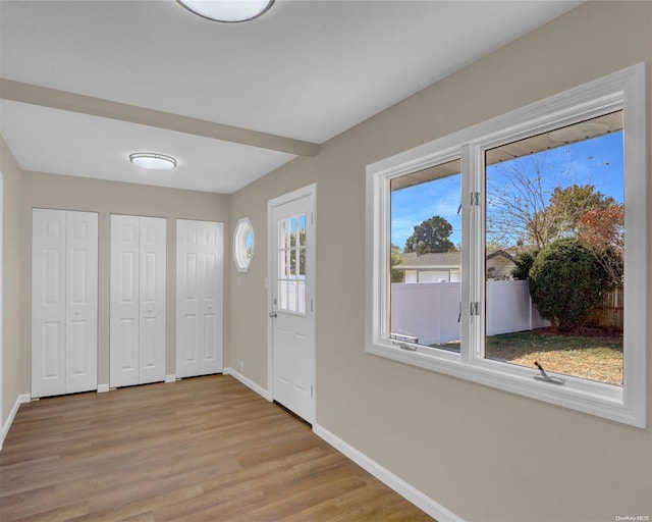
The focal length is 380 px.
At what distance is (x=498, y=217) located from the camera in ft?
6.55

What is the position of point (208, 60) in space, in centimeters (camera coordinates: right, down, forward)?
(-60, -103, 196)

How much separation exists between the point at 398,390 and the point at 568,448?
103cm

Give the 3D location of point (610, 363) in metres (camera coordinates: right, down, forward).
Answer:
(1.16, 0.42, 1.55)

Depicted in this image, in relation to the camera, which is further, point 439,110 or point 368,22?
point 439,110

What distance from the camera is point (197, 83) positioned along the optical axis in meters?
2.20

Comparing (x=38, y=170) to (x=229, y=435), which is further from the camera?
(x=38, y=170)

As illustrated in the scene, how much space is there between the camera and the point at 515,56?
1808 millimetres

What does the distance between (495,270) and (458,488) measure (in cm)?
118

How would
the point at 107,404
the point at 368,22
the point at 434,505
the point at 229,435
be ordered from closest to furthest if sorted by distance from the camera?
the point at 368,22 → the point at 434,505 → the point at 229,435 → the point at 107,404

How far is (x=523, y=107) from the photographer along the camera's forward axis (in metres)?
1.77

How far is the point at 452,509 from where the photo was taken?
6.78 feet

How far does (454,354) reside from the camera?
2.15 m

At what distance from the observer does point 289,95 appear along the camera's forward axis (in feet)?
7.77

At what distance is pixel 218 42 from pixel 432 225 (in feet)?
5.06

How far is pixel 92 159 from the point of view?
12.1 ft

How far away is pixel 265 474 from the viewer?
2.63 metres

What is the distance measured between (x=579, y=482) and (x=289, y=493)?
1.62 m

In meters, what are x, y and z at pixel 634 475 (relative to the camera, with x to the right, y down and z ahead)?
(1.13, 0.78, 1.39)

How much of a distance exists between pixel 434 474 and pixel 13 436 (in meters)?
3.40

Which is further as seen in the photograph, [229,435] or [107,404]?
[107,404]

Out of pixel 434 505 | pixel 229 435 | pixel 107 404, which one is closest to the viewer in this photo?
pixel 434 505

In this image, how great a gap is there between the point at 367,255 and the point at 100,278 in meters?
3.45
